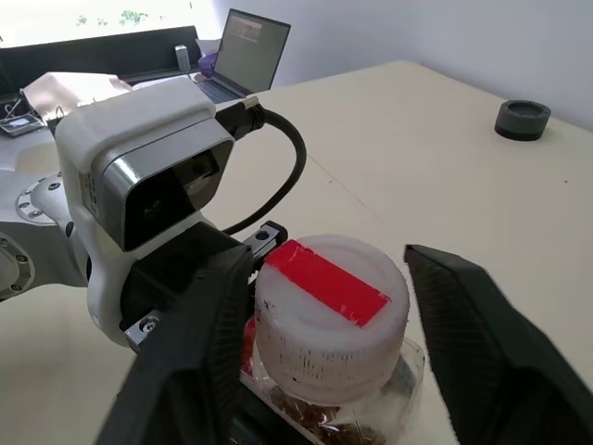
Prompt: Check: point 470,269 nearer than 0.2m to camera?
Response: Yes.

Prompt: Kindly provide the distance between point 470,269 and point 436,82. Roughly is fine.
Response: Around 0.70m.

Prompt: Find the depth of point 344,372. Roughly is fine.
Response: Around 0.09m.

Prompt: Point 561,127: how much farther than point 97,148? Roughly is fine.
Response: Around 0.43m.

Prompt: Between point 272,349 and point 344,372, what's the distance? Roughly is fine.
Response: Around 0.02m.

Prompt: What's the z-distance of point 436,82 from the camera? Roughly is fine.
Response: Around 0.69m.

